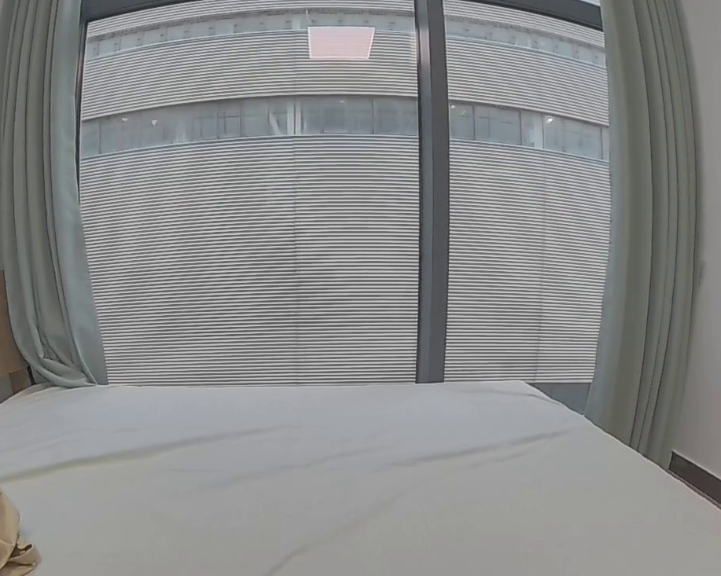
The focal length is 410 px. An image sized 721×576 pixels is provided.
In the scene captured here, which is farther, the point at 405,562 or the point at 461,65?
the point at 461,65

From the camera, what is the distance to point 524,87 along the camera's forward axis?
1567 mm

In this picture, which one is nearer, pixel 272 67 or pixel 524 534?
pixel 524 534

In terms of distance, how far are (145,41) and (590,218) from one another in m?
1.925

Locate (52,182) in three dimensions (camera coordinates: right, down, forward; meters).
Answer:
(-1.103, -0.442, 1.278)

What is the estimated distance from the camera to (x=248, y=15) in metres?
1.534

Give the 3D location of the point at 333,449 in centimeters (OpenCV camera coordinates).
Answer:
(-5.7, 35.6, 85.6)

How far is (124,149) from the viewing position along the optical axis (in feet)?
4.831

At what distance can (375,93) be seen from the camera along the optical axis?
5.263 ft

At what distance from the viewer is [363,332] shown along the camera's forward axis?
1608 mm

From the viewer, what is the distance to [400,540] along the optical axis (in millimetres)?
532

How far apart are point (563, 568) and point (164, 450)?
32.61 inches

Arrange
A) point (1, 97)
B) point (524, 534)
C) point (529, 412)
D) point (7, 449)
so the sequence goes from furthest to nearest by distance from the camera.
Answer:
point (1, 97), point (529, 412), point (7, 449), point (524, 534)

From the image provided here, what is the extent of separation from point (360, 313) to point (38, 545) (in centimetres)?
130.7

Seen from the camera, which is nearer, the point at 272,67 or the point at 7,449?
the point at 7,449

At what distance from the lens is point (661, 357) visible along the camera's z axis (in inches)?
56.65

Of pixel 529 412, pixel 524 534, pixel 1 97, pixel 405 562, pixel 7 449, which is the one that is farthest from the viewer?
pixel 1 97

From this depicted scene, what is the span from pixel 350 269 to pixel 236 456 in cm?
93.1

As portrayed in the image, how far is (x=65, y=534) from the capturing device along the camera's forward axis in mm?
470

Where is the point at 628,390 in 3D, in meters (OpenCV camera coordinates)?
(1.072, 0.353, 1.432)

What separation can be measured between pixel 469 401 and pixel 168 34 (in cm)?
180.4

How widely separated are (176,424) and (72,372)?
70.9cm

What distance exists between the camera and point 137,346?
58.48 inches
